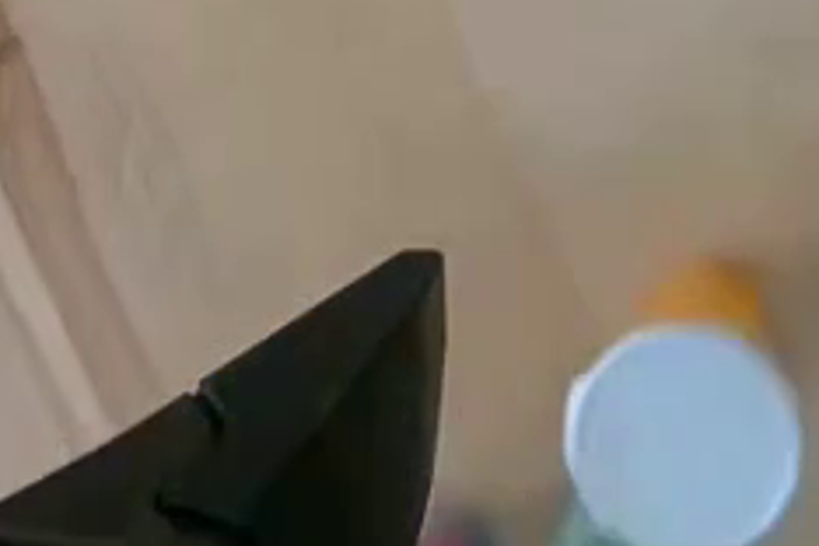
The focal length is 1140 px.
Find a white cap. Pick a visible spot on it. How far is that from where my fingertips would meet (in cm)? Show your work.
Where the fingertips would meet: pixel (686, 309), depth: about 11.0 cm
White cap: pixel (680, 411), depth: about 13.6 cm
Forward = object depth - fingertip depth = 13.6 - 11.0 = 2.6 cm
Right of the fingertips: about 0.2 cm
Down from the fingertips: about 1.7 cm
Distance = sqrt(forward^2 + right^2 + down^2) = sqrt(2.6^2 + 0.2^2 + 1.7^2) = 3.1 cm
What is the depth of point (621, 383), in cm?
13.7
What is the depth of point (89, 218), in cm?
20.6
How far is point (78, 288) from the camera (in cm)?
20.7
